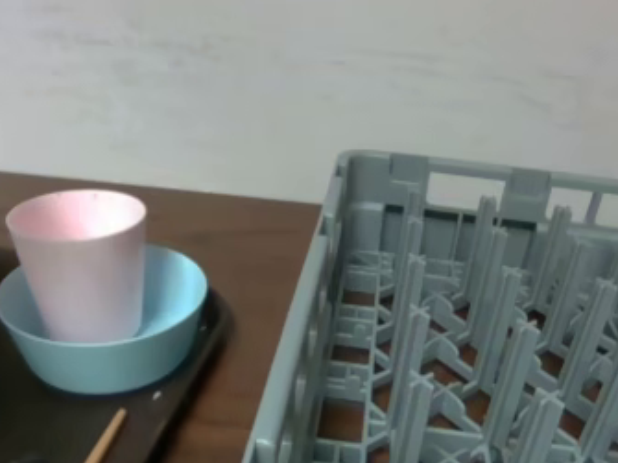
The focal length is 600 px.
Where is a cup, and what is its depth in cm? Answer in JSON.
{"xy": [93, 244], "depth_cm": 31.4}
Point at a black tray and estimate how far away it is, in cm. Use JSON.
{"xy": [2, 417], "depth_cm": 31.8}
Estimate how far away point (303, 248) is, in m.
0.526
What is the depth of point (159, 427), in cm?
32.0
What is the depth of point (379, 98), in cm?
56.2
